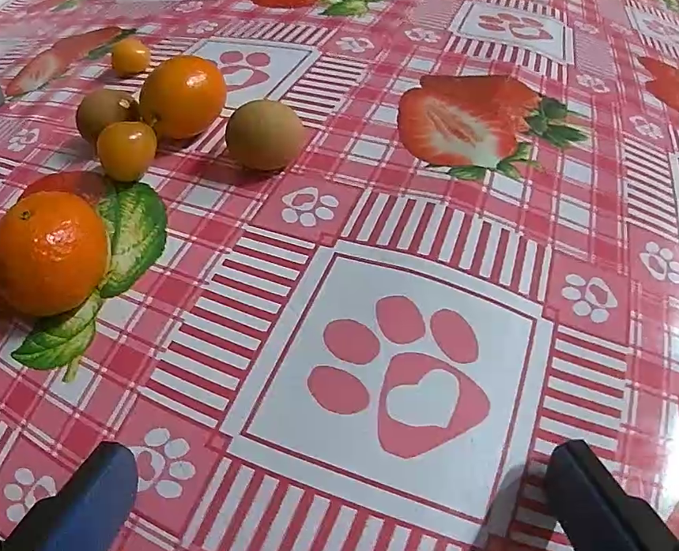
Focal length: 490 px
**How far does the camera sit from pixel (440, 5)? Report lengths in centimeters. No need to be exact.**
I'd estimate 28 cm.

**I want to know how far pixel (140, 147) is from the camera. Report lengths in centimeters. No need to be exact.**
It's about 16 cm away.

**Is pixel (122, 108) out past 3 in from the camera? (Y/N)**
Y

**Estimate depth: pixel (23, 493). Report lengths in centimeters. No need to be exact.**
It's about 10 cm away.

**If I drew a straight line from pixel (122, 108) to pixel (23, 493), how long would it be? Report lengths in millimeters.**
Around 148 mm.

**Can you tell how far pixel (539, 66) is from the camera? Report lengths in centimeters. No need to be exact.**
Roughly 23 cm from the viewpoint.

